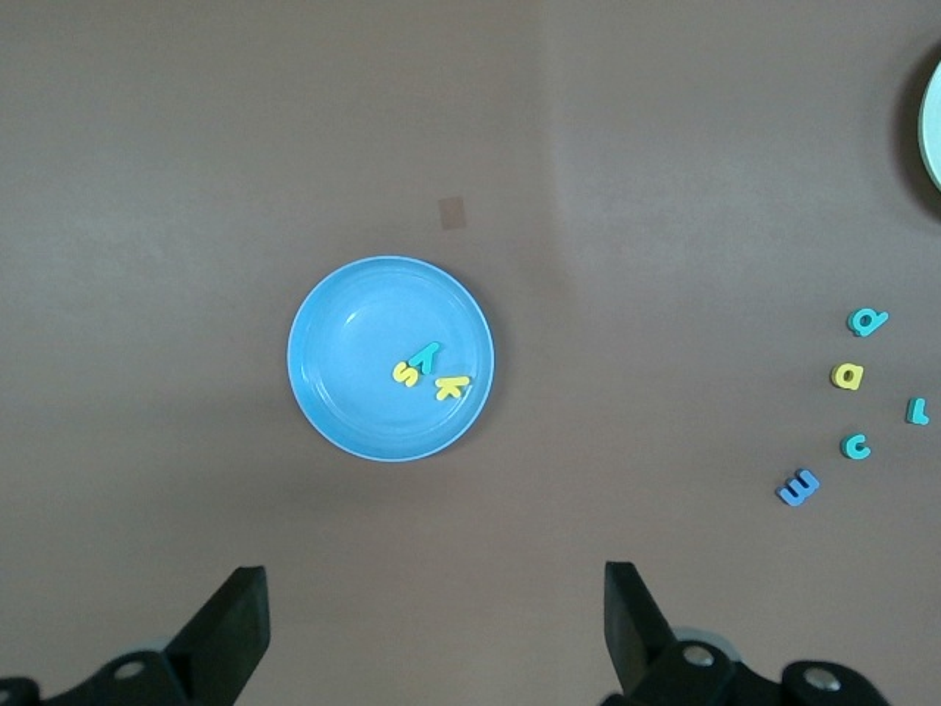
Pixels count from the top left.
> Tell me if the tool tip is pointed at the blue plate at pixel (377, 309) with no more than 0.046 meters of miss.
no
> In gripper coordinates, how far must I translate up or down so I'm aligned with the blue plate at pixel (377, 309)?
up: 3.0 inches
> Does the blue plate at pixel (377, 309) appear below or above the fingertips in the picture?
above
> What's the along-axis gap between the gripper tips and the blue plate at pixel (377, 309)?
~15.7 inches
